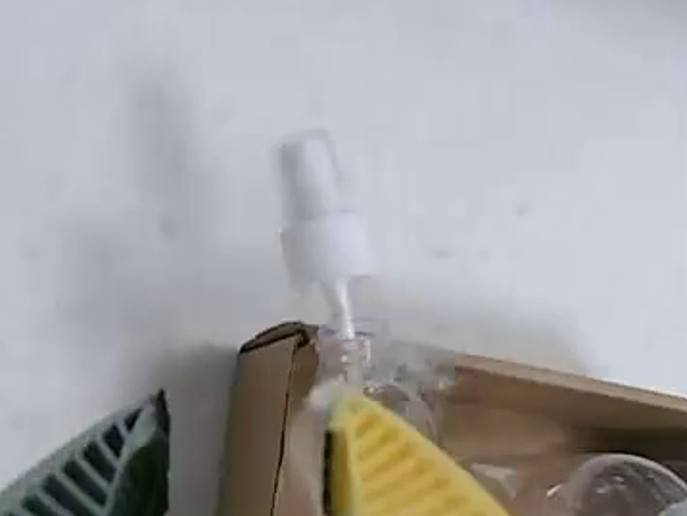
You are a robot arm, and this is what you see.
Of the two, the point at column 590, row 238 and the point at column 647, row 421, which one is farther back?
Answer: point at column 590, row 238
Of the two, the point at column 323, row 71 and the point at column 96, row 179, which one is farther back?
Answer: point at column 323, row 71
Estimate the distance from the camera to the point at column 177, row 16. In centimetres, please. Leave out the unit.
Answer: 28.8
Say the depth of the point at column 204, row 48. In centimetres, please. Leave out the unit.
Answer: 29.0
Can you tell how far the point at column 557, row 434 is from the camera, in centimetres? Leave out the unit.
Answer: 31.2
